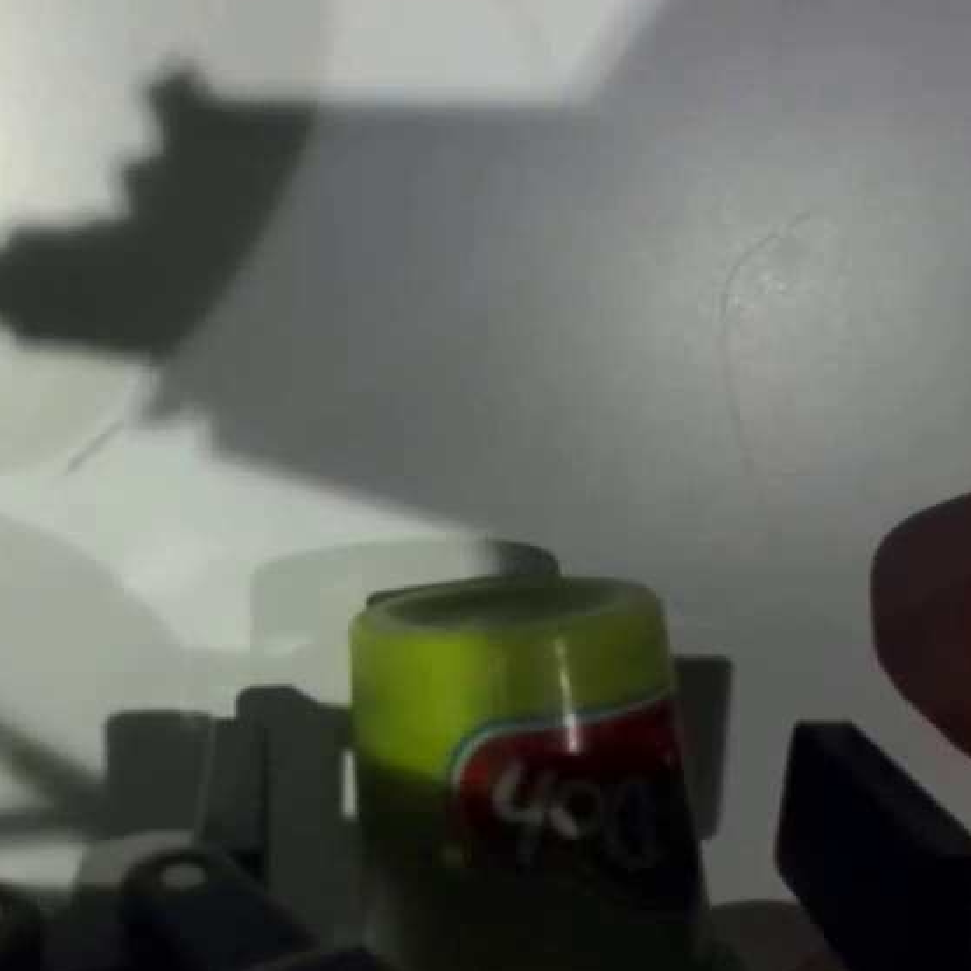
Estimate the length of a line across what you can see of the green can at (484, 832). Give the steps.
Real size ≈ 3.9 cm
Edge pixels: (353, 850), (689, 805)
Size in pixels = √((689 - 353)² + (850 - 805)²) = 339 px
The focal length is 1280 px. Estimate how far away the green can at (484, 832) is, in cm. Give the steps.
Depth = focal length · real size / size in pixels = 1280 · 3.9 / 339 = 14.7 cm
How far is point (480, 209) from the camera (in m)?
0.160
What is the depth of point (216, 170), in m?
0.156
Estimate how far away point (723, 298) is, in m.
0.166
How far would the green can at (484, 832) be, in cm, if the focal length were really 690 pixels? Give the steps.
Depth = focal length · real size / size in pixels = 690 · 3.9 / 339 = 7.9 cm
